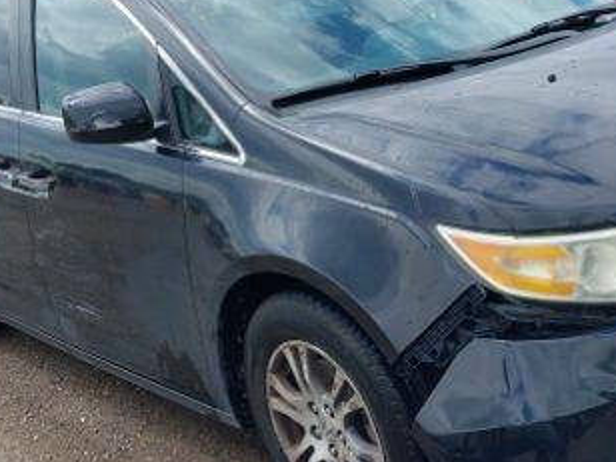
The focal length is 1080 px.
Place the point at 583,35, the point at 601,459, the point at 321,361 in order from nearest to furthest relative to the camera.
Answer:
the point at 601,459
the point at 321,361
the point at 583,35

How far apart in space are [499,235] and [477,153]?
26 cm

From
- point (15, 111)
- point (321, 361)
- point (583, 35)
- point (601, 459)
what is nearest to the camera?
point (601, 459)

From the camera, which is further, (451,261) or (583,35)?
(583,35)

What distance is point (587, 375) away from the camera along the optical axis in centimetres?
222

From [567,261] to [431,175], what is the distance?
1.24 feet

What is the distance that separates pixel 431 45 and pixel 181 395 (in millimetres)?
1343

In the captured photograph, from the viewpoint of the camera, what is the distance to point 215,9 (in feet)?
10.7

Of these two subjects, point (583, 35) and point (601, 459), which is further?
point (583, 35)

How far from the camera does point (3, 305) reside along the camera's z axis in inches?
176

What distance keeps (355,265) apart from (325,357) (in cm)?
32

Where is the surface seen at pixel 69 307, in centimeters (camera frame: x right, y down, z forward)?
(-83, 26, 386)

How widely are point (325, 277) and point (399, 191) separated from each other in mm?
288

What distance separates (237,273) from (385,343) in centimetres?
58

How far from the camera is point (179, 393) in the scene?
3.46 metres

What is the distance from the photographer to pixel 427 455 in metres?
2.44

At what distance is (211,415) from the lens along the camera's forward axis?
335 cm

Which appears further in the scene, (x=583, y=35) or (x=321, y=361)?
(x=583, y=35)

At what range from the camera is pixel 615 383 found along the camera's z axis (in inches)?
86.8

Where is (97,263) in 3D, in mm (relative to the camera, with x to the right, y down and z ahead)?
(-680, 102, 3564)

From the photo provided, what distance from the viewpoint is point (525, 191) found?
237 cm

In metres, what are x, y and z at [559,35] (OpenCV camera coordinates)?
(0.79, -0.62, 3.33)

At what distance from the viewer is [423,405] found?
242 centimetres
